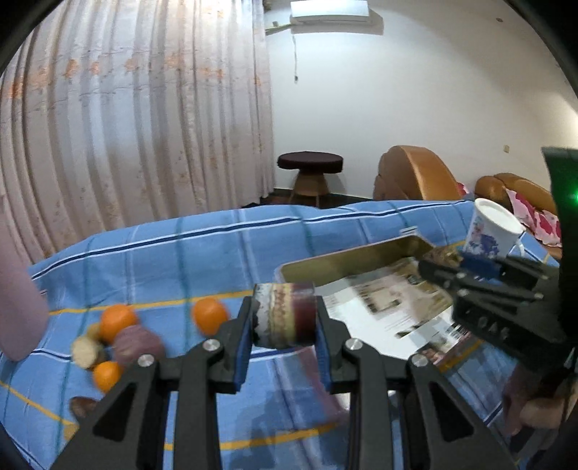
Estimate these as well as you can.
Q1. Is it the point at <393, 264> or the point at <255, 131> that's closer to the camera?
A1. point at <393, 264>

Q2. Guess how far the point at <264, 74> is from the lens. Measure in metres.
A2. 1.79

Q3. Estimate the depth separation of the point at <252, 91> relative to the point at <192, 242>. Measure in metres.
A3. 1.44

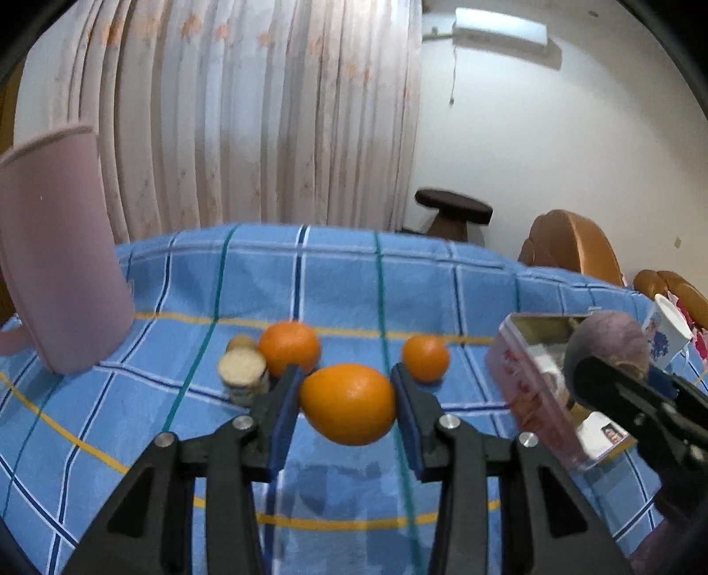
Q4. Is it the point at <222, 437> or the point at <385, 527> that's closer to the camera?
A4. point at <222, 437>

Q5. Guess how far the point at <333, 154> is from the lens. Measure in metres.
A5. 1.33

Q6. Estimate the depth separation of the point at <374, 134> relative to the point at <225, 384>. Measure in metres.
A6. 1.49

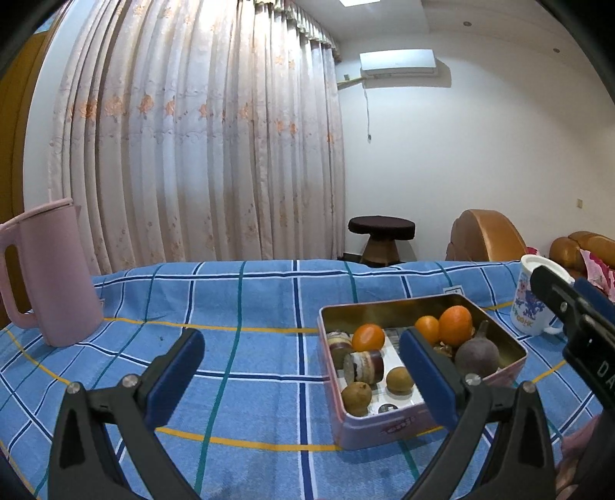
Q7. Is it the point at <231, 94> or the point at <173, 340> that's closer to the camera?
A7. point at <173, 340>

Q8. Guess how far the point at <218, 318> is from the lens. Measure in metres.
A8. 0.30

Q9. Estimate the depth separation of the point at <376, 81> relative to the point at <297, 400>. Measure in metres.
A9. 1.71

